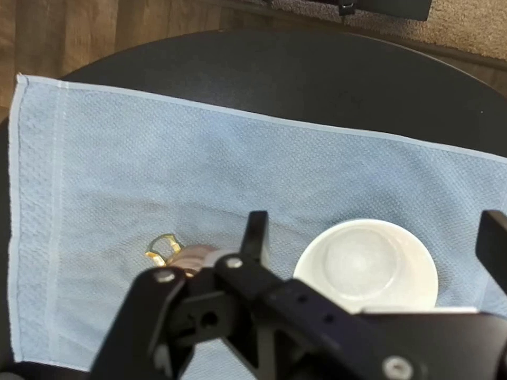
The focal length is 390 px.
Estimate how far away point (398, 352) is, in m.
0.073
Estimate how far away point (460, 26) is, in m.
1.120
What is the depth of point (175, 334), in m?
0.102
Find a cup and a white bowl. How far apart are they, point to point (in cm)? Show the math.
Cup: pixel (195, 254), depth ~ 48.0 cm
White bowl: pixel (362, 264), depth ~ 48.2 cm
Gap across the image ~ 20.7 cm
Depth gap = 48.2 - 48.0 = 0.2 cm
Straight-line distance = sqrt(gap across the image**2 + depth gap**2) = sqrt(20.7**2 + 0.2**2) = 20.7 cm
